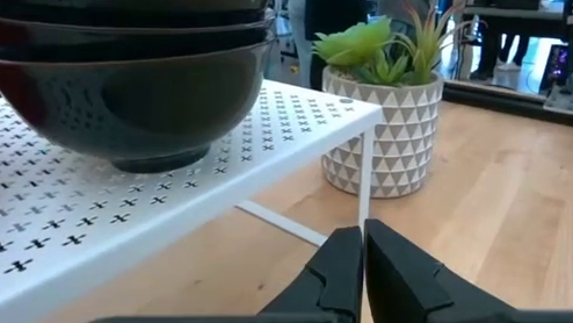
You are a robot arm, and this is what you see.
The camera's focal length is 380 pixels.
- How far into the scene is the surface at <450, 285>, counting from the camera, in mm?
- About 64 mm from the camera.
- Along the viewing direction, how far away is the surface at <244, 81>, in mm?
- It's about 163 mm away.
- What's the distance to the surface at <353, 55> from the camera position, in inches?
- About 15.1 in from the camera.
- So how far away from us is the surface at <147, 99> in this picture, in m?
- It's about 0.140 m away.
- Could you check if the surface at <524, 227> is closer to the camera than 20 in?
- Yes
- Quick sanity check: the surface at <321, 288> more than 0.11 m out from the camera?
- No
